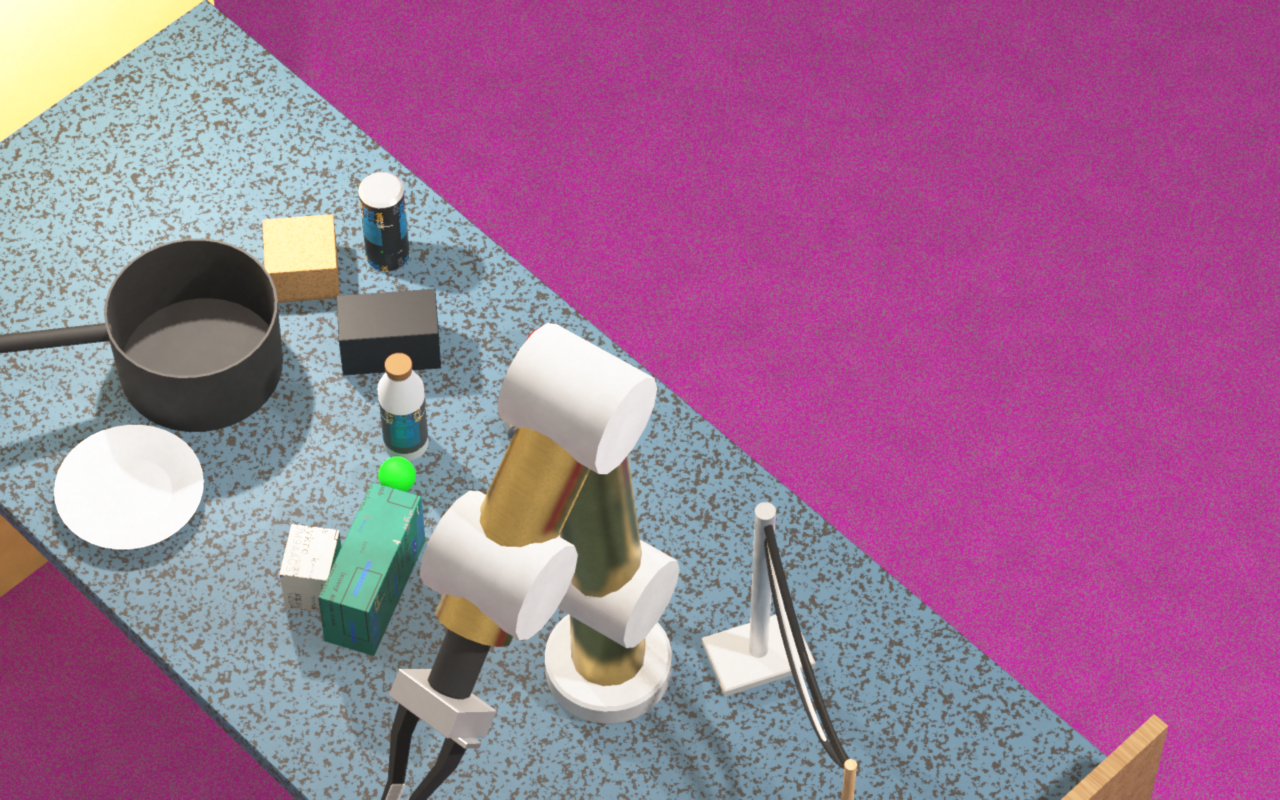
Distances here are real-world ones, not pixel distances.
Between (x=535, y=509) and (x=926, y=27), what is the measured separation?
7.792 feet

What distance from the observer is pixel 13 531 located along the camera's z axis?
16.529ft

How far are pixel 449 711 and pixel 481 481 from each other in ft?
2.088

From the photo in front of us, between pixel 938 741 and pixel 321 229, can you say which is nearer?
pixel 938 741

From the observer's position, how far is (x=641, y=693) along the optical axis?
396.9 centimetres

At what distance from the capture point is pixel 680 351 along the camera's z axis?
536.2 centimetres

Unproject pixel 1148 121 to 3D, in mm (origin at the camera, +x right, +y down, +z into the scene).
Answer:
(790, -433, 5609)

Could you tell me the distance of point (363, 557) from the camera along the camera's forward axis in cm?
400.0

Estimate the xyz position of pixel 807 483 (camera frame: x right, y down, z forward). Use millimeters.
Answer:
(243, 121, 5228)

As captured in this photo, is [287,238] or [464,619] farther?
[287,238]

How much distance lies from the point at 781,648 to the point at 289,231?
79.7cm

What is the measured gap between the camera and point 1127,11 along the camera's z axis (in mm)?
5737

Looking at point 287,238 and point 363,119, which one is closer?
point 287,238

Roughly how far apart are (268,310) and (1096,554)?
1450 millimetres

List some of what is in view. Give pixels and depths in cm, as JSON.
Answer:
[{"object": "box", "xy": [372, 569], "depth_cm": 399.1}]

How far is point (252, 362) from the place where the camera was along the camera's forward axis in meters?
4.146

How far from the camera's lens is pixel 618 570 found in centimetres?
376.9

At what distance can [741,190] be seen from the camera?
553.3cm
